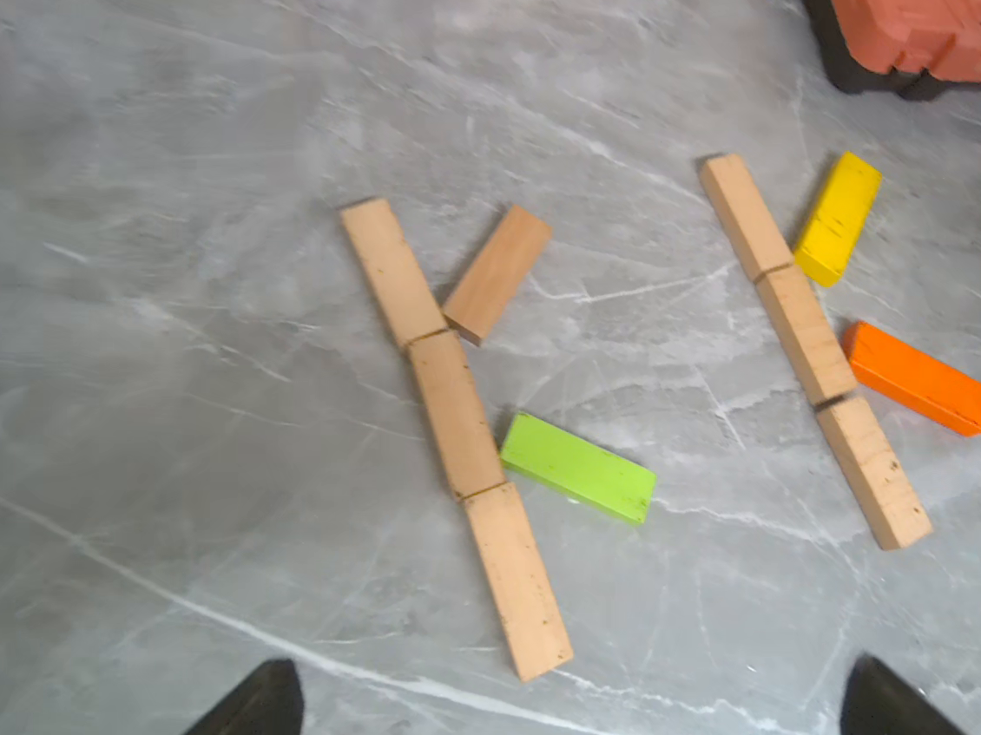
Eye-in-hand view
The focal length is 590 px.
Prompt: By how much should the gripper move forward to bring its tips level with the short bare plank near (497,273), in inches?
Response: 9.1 inches

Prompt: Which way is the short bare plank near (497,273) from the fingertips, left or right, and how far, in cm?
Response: left 3.7 centimetres

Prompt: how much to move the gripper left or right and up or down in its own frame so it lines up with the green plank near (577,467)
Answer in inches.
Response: right 0.2 inches, down 3.1 inches

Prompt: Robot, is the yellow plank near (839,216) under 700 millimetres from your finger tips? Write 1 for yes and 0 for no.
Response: 1

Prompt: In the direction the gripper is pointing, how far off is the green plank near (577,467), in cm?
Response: 16.8 centimetres

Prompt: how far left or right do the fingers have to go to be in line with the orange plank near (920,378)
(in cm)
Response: right 20.7 centimetres

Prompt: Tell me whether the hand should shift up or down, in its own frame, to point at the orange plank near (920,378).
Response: down

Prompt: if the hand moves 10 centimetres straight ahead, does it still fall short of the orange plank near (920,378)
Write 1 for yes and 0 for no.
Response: 1

